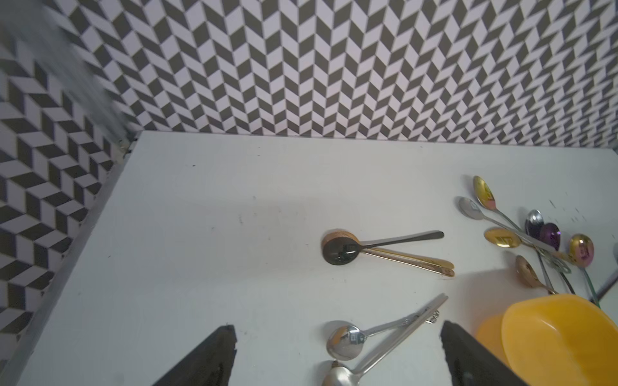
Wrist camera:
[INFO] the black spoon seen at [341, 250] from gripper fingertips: 23.3 centimeters
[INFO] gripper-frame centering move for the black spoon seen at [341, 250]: right by 2.6 centimeters and down by 11.7 centimeters
